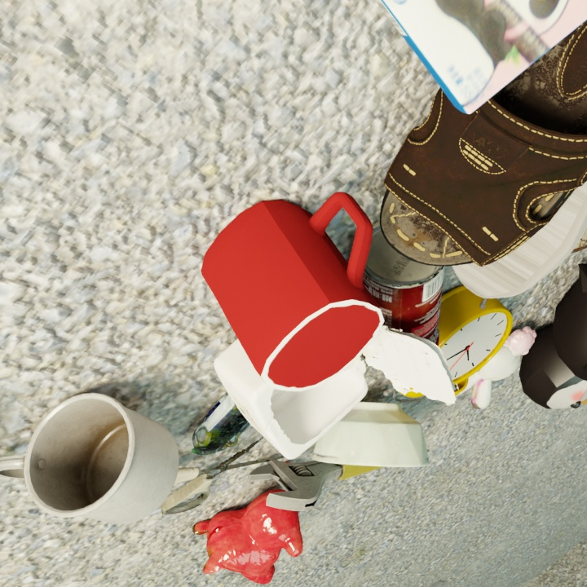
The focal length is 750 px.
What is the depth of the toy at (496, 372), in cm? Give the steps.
Endpoints: (531, 328), (470, 401)
Physical size ≈ 10.9 cm
Apparent size = √((531 - 470)² + (401 - 328)²) = 95 px
Depth = focal length × physical size / apparent size = 750 × 10.9 / 95 = 86.1 cm
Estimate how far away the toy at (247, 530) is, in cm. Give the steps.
Endpoints: (203, 568), (300, 524)
Physical size ≈ 11.2 cm
Apparent size = √((300 - 203)² + (568 - 524)²) = 107 px
Depth = focal length × physical size / apparent size = 750 × 11.2 / 107 = 78.5 cm
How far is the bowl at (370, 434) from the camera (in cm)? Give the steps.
Endpoints: (314, 446), (427, 452)
Physical size ≈ 11.4 cm
Apparent size = √((427 - 314)² + (452 - 446)²) = 113 px
Depth = focal length × physical size / apparent size = 750 × 11.4 / 113 = 75.7 cm
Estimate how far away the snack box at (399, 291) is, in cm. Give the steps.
Endpoints: (375, 227), (436, 342)
Physical size ≈ 10.5 cm
Apparent size = √((436 - 375)² + (342 - 227)²) = 130 px
Depth = focal length × physical size / apparent size = 750 × 10.5 / 130 = 60.6 cm
